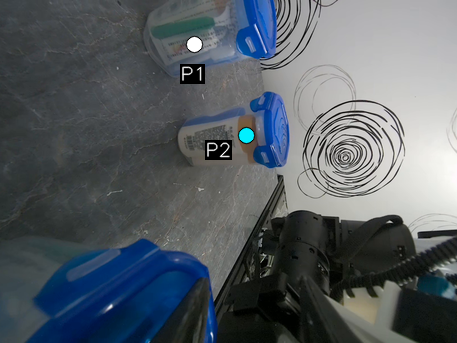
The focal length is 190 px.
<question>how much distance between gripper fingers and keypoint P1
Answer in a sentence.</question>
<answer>The separation between the fingertips and keypoint P1 measures 23.2 centimetres.</answer>
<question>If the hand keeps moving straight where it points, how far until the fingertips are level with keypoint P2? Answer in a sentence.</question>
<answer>The forward offset of keypoint P2 from the gripper's fingertips along the gripper's pointing direction is 16.0 centimetres.</answer>
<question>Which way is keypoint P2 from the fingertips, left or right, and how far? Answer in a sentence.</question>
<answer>Centering the tool tip on keypoint P2 calls for a sideways translation of 0.7 centimetres left.</answer>
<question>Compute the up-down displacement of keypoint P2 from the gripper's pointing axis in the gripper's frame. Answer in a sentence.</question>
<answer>In the end effector frame, the vertical misalignment between the approach axis and keypoint P2 is 2.3 centimetres up.</answer>
